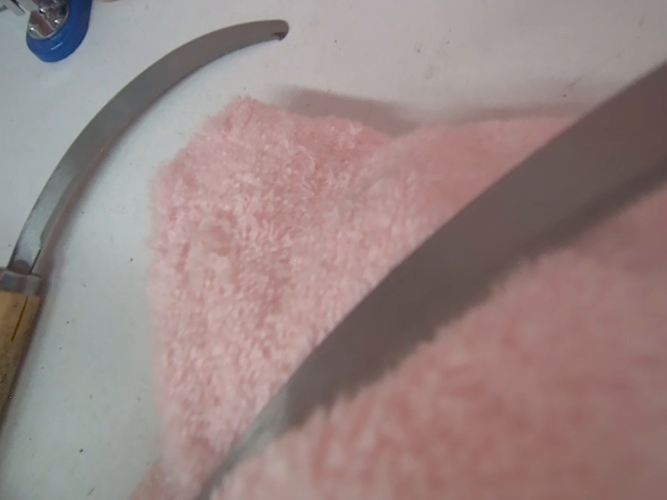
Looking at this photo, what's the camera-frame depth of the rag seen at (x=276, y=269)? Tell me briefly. About 85 millimetres.
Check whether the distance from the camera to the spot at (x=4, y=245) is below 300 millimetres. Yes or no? Yes
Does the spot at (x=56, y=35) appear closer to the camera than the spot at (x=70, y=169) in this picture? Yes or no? No
